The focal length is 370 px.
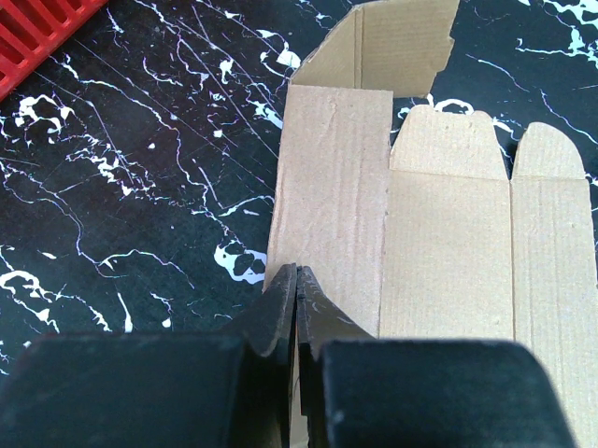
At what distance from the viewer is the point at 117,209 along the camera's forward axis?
25.3 centimetres

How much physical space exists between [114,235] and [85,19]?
0.559 ft

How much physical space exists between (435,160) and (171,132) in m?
0.19

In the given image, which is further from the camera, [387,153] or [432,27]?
[432,27]

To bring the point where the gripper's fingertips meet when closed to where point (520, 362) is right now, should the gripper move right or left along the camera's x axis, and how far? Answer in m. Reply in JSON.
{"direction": "right", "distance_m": 0.022}

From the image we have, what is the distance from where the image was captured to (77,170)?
260 mm

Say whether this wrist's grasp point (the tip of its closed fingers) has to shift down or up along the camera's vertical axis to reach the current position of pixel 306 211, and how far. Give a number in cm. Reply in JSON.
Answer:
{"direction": "up", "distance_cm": 2.6}

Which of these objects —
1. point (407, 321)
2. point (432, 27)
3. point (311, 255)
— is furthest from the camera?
point (407, 321)

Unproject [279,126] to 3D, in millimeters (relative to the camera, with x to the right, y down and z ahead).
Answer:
(-15, -74, 265)

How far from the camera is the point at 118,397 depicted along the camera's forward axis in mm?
31

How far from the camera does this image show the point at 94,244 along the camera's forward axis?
24.8 centimetres

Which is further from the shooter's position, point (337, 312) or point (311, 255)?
point (311, 255)

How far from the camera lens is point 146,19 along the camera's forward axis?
287mm

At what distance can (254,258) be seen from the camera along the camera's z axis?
24.5cm

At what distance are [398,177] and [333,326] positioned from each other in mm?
188

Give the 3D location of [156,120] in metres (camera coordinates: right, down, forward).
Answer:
(-0.106, -0.079, 0.268)

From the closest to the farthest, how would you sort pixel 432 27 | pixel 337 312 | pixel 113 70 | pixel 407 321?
pixel 337 312 < pixel 432 27 < pixel 407 321 < pixel 113 70

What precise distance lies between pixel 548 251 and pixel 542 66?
0.14m

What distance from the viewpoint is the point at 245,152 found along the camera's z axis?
0.857 feet

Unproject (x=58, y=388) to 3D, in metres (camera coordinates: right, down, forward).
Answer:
(-0.021, 0.014, 0.032)

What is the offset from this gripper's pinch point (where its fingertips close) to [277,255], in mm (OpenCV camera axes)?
(-8, -7, 7)

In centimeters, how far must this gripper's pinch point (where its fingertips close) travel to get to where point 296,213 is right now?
2.7

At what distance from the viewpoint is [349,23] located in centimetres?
18.0

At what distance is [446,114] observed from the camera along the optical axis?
10.40 inches

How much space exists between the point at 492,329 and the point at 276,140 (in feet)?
0.63

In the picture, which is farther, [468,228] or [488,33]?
[488,33]

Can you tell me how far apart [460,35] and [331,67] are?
0.519 feet
